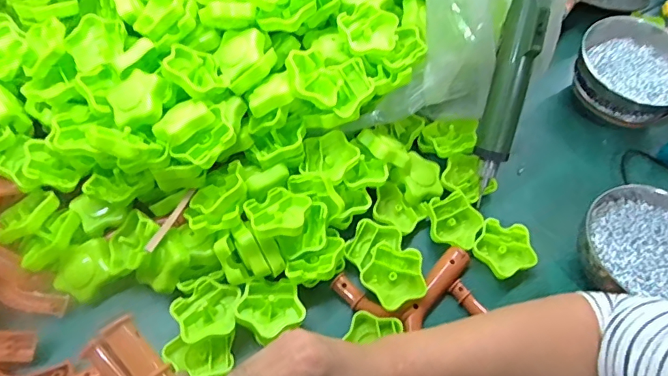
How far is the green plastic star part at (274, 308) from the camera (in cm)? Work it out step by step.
Edge pixels: (234, 312), (306, 312)
Real size ≈ 7.5 cm
Size in pixels = 306 - 234 = 72 px
Focal length ≈ 460 px
Depth = focal length × real size / size in pixels = 460 × 7.5 / 72 = 47.9 cm
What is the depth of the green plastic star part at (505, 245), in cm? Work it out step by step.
Edge pixels: (472, 253), (536, 253)
Real size ≈ 7.6 cm
Size in pixels = 536 - 472 = 64 px
Depth = focal length × real size / size in pixels = 460 × 7.6 / 64 = 54.6 cm
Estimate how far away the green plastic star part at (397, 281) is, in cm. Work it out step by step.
Edge pixels: (387, 243), (387, 311)
Real size ≈ 7.4 cm
Size in pixels = 311 - 243 = 68 px
Depth = focal length × real size / size in pixels = 460 × 7.4 / 68 = 50.1 cm
